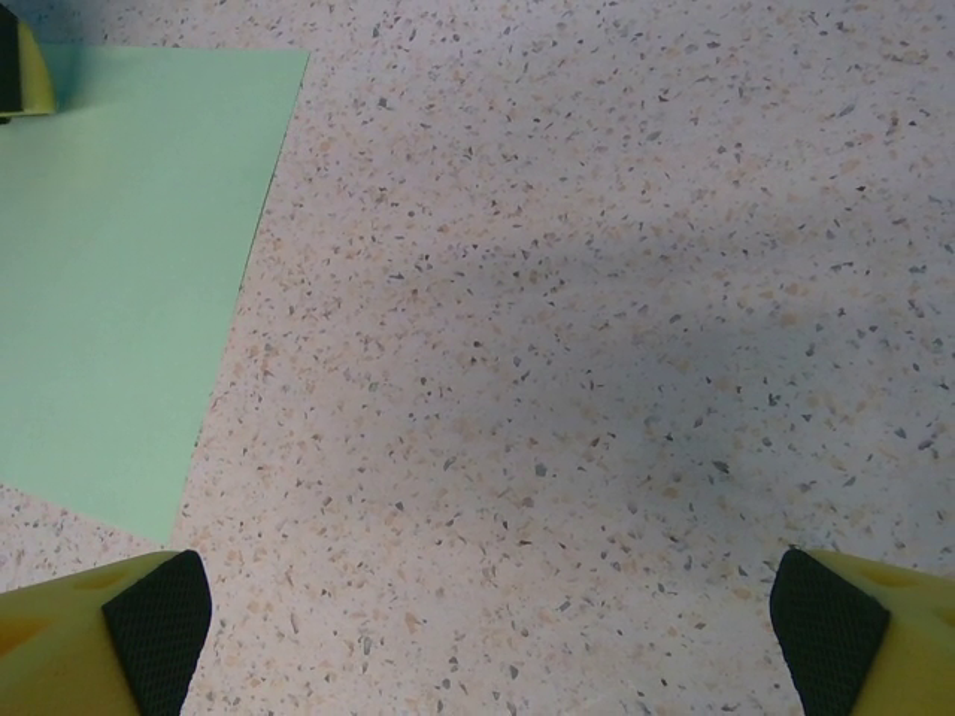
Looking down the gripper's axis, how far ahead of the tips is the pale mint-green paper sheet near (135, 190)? 18.2 centimetres
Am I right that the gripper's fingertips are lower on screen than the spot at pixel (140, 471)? yes
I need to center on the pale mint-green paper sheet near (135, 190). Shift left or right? left
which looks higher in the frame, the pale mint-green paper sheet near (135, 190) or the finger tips the pale mint-green paper sheet near (135, 190)
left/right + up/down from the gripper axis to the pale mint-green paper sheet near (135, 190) left by 14.8 centimetres / up by 3.0 centimetres
